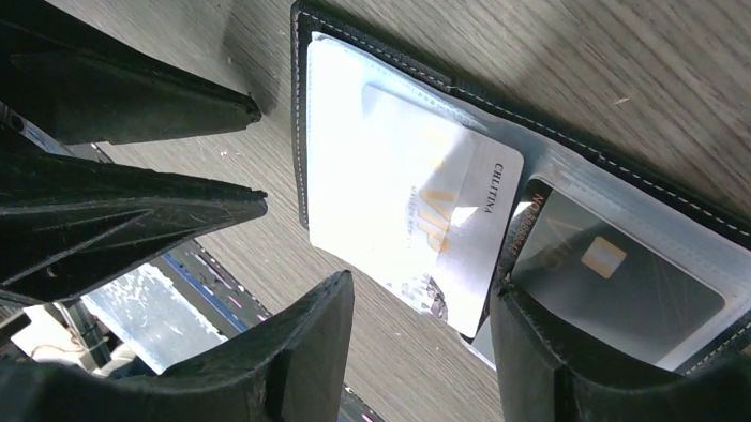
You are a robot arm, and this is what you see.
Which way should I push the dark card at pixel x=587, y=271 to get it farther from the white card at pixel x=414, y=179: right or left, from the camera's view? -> Right
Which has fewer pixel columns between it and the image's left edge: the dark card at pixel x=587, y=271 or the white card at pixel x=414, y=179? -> The white card
